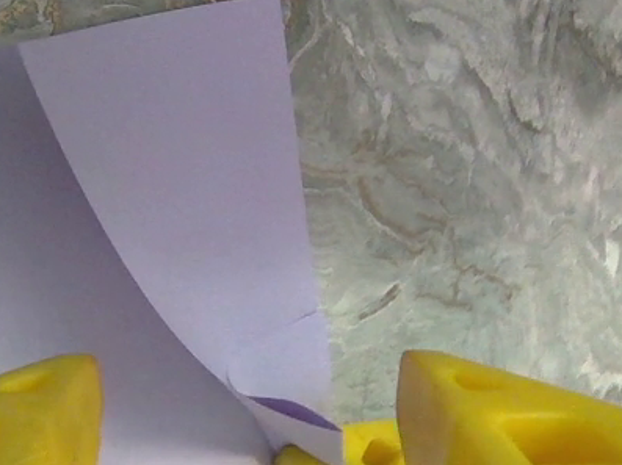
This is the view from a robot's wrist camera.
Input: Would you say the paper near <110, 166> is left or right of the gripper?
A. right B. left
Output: B.
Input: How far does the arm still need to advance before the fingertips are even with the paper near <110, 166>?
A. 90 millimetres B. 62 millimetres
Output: B.
